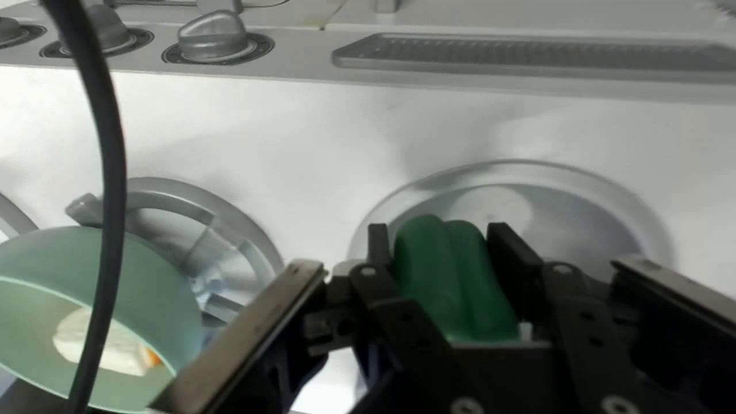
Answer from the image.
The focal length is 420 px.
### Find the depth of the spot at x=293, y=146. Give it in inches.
8.0 in.

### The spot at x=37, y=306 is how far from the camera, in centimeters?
23.8 cm.

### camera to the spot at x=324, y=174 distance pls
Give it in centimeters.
20.9 cm.

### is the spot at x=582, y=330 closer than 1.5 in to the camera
No.

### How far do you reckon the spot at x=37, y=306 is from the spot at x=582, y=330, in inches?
10.9 in.

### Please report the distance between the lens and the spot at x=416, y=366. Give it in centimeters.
8.0 cm.

